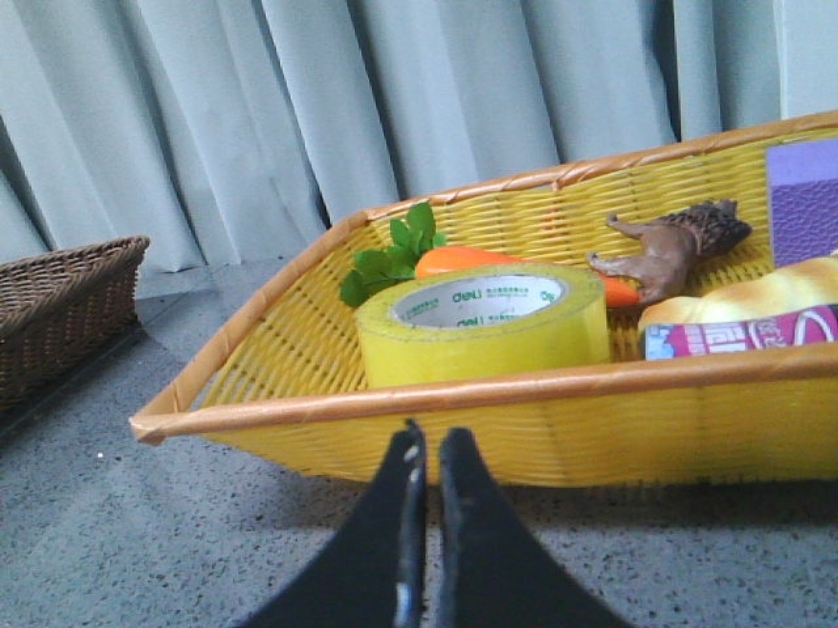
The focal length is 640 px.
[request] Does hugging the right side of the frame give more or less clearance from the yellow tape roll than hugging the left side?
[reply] Less
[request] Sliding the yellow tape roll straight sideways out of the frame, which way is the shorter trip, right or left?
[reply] Right
